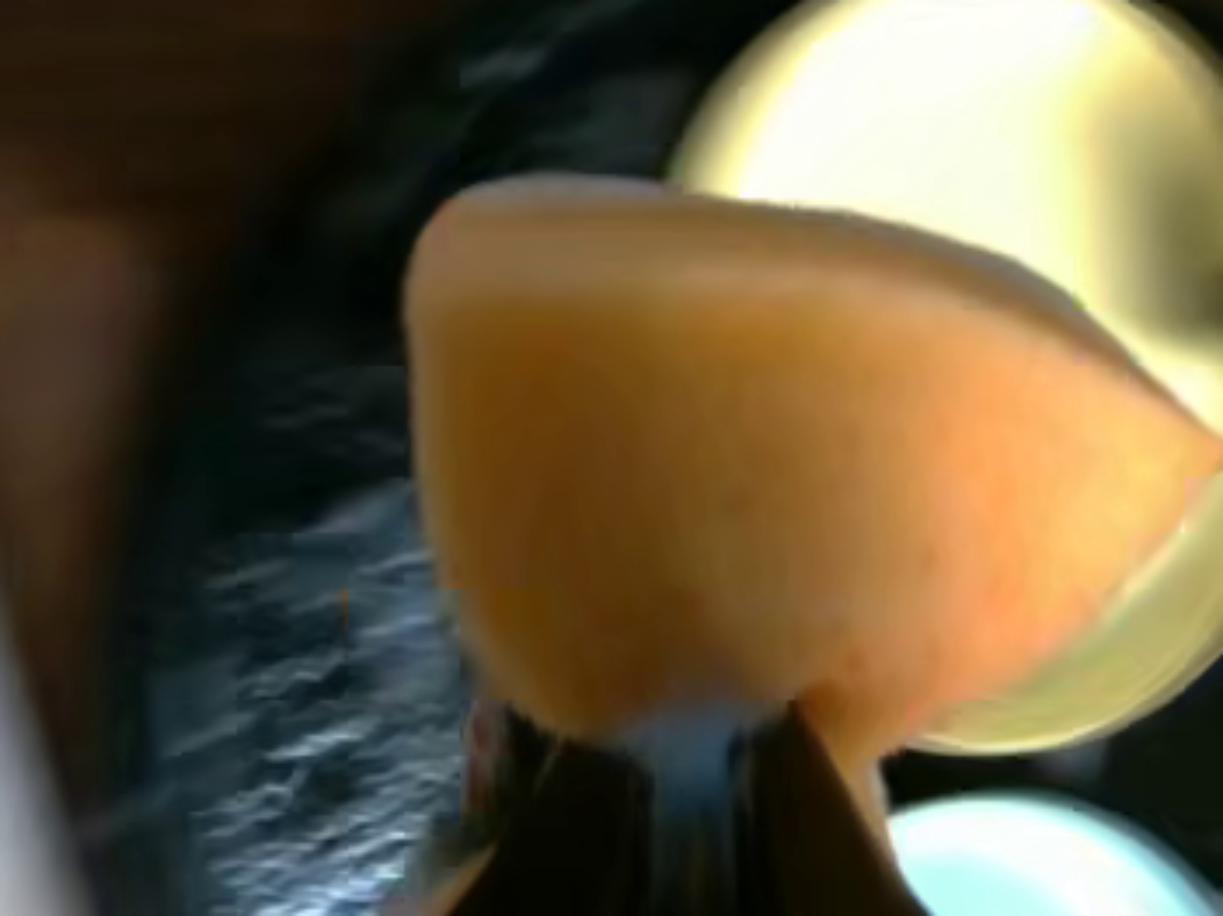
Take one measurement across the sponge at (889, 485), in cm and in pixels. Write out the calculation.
Actual span ≈ 7.7 cm
Edges: (416, 442), (1183, 513)
Span in the image = √((1183 − 416)² + (513 − 442)²) = 770 px
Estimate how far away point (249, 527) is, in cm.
21.0
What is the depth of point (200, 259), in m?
0.22
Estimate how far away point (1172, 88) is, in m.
0.30
